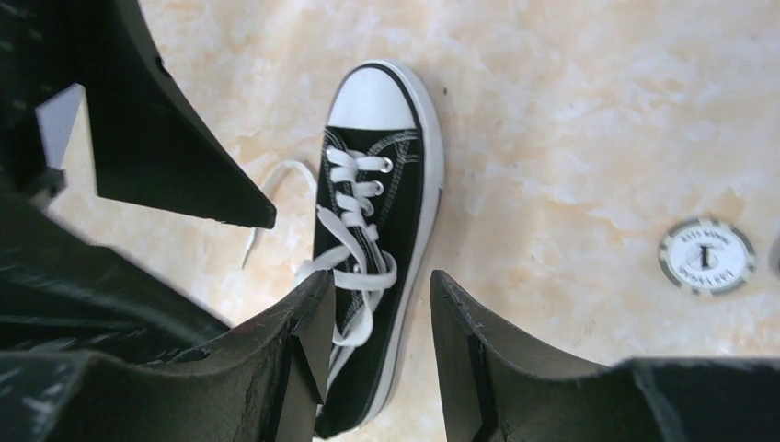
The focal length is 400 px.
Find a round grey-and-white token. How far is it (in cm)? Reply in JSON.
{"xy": [705, 249], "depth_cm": 20.6}
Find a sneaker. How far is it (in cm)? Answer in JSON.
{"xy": [377, 186], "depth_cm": 26.6}
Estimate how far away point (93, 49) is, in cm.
13.9
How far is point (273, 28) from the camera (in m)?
0.374
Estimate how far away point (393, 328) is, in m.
0.257
